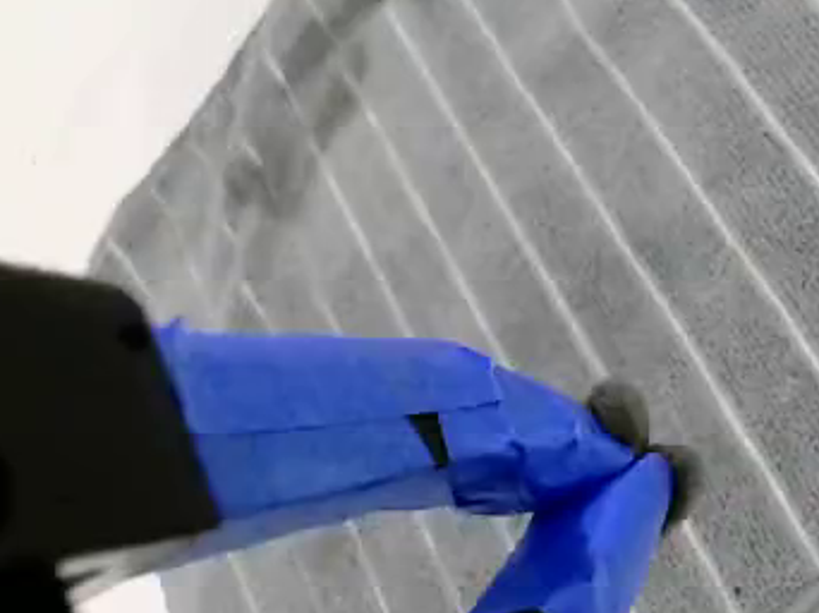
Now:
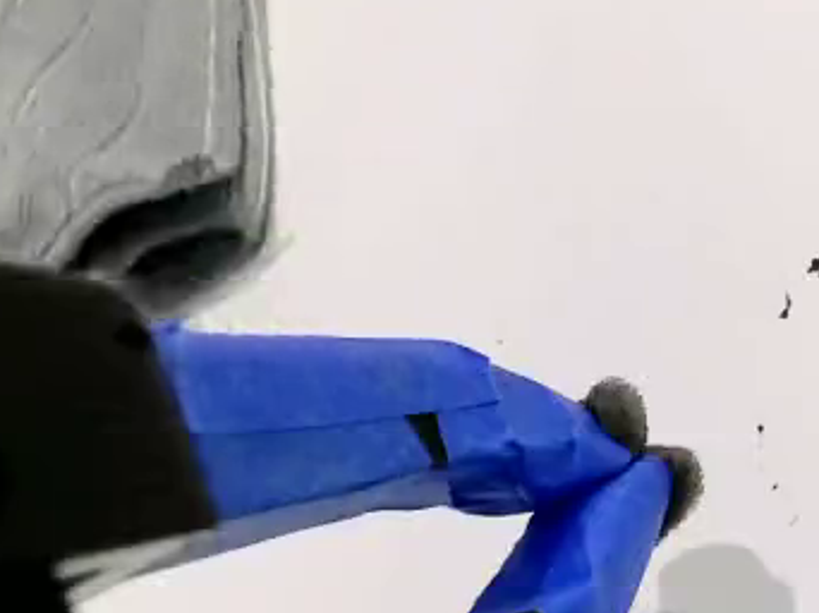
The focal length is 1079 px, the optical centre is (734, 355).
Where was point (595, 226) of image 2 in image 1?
out of view
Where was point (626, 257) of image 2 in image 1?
out of view
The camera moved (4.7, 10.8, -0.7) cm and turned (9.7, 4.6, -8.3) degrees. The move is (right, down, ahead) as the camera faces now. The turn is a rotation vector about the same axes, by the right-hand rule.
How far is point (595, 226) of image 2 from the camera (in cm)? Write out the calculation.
Match in image 1: out of view, so can't triangulate
Estimated depth ≈ 21.3 cm
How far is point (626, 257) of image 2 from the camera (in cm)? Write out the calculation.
Match in image 1: out of view, so can't triangulate
Estimated depth ≈ 20.7 cm
